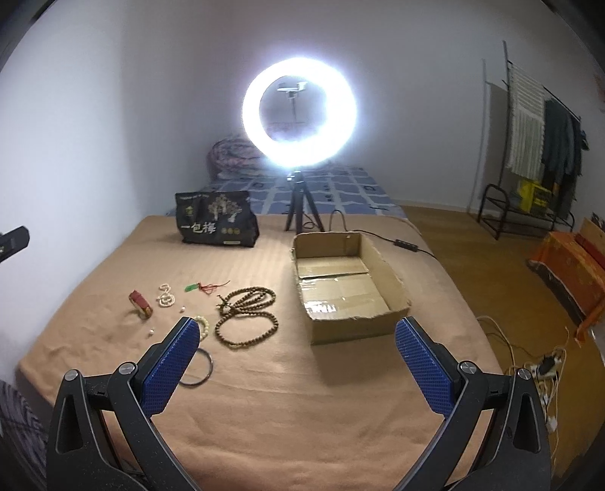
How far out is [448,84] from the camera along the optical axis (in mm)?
1221

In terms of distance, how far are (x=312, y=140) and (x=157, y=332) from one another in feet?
1.70

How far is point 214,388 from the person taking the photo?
10.69 inches

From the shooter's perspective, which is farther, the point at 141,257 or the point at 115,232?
the point at 115,232

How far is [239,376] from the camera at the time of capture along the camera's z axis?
0.29 metres

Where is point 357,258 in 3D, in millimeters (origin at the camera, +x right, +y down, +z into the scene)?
(144, 17, 544)

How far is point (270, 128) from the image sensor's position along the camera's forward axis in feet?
1.65

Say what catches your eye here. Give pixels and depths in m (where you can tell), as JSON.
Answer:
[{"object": "open cardboard box", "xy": [393, 280], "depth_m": 0.394}, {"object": "tripod", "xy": [298, 196], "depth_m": 0.571}, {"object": "black printed bag", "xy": [217, 219], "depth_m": 0.592}, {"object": "tan blanket", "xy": [303, 408], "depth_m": 0.253}, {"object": "long brown bead necklace", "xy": [246, 315]}]

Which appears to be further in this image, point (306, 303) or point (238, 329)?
point (306, 303)

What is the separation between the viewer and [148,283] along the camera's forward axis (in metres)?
0.47

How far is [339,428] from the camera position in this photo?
22.5 centimetres

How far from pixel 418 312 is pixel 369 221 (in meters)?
0.41

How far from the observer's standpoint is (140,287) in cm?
44.9

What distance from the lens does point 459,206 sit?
1.77 m

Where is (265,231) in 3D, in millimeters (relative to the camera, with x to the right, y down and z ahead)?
(-95, -58, 686)

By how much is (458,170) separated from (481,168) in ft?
0.97

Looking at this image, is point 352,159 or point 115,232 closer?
point 115,232

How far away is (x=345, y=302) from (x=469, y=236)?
1.54 m
